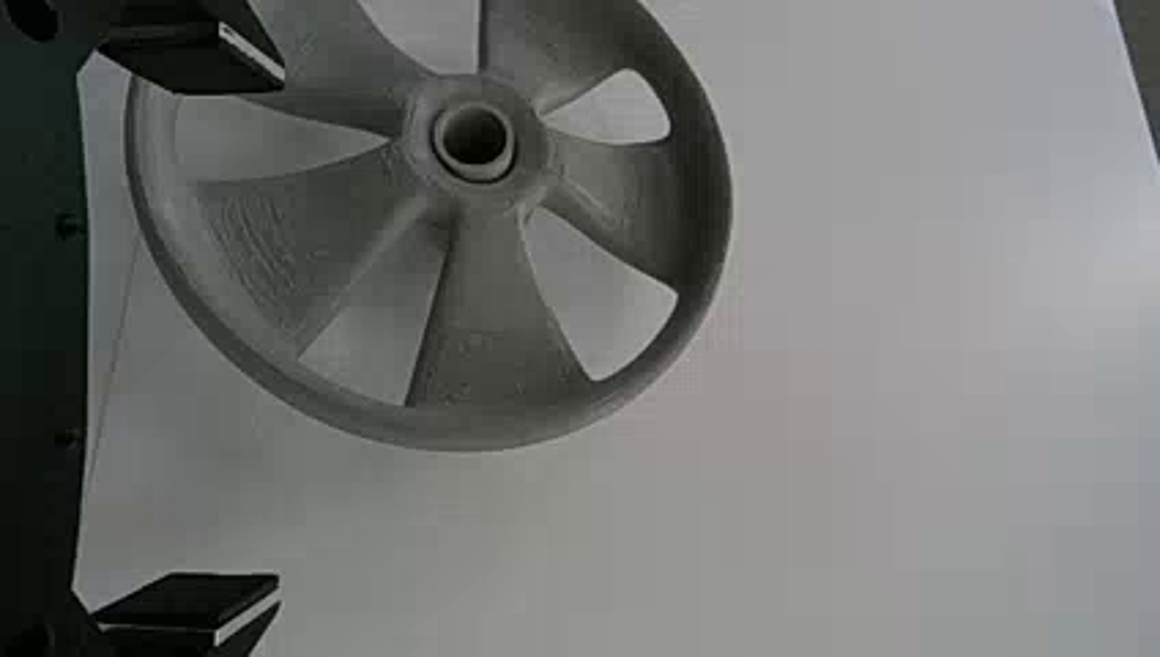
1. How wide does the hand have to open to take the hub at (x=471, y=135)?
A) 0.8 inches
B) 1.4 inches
B) 1.4 inches
